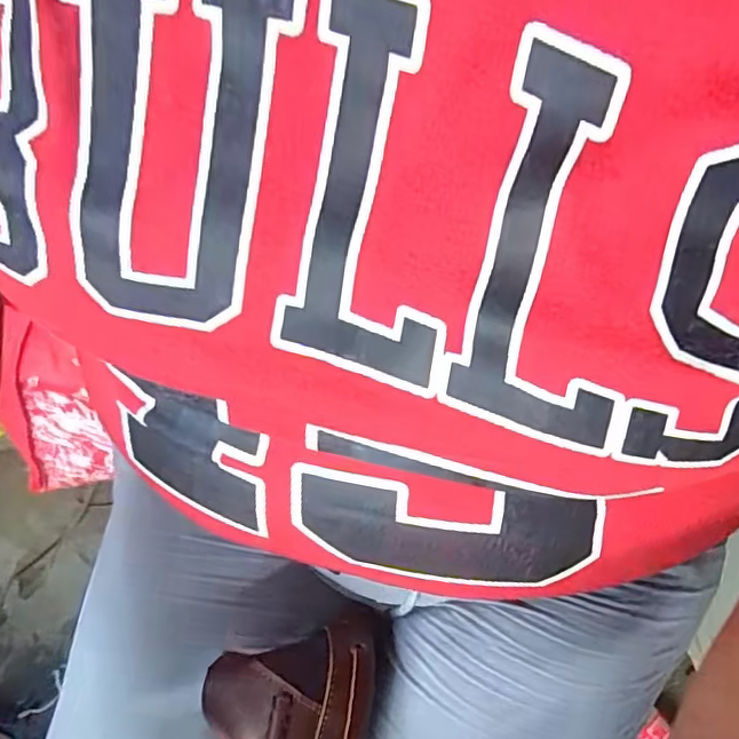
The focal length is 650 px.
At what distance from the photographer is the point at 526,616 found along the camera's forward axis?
288 mm

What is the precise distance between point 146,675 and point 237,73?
276mm

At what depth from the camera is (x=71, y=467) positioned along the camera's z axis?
589 mm

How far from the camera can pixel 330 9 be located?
0.524 feet

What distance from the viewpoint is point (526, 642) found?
0.282 meters

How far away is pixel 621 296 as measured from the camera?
147 millimetres

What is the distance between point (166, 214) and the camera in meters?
0.176

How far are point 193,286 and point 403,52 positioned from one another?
7.4 cm

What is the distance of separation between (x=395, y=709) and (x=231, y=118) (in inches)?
10.34

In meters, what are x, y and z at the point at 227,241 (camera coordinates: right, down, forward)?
(-0.033, -0.028, 0.177)

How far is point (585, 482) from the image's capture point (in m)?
0.172

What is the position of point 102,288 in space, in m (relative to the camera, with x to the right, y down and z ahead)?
(-0.068, -0.017, 0.188)

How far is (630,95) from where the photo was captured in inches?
5.61

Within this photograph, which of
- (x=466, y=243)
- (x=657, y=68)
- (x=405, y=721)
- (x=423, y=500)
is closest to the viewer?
(x=657, y=68)

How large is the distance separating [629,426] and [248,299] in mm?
104

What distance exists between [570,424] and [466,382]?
29 mm

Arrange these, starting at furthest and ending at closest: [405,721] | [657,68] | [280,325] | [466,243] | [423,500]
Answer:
[405,721]
[423,500]
[280,325]
[466,243]
[657,68]

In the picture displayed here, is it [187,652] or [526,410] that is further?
[187,652]

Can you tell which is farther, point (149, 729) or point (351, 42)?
point (149, 729)

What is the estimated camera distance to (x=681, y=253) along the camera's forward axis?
0.145m

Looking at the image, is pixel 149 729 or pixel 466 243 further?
pixel 149 729

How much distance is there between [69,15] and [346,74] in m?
0.058

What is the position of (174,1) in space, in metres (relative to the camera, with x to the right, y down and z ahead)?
(-0.039, -0.074, 0.165)
